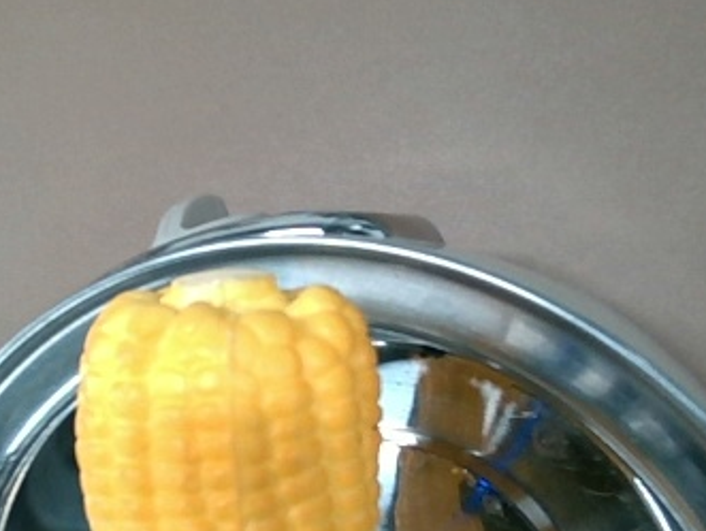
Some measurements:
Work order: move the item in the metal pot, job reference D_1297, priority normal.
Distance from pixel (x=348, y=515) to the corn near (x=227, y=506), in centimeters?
1.9 cm
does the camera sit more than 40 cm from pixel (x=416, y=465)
no
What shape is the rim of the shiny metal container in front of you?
The rim is curved and looks round.
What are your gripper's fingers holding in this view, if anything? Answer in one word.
Nothing
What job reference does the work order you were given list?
The job reference is D_1297.
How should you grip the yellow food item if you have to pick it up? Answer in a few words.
Gently, around its sides
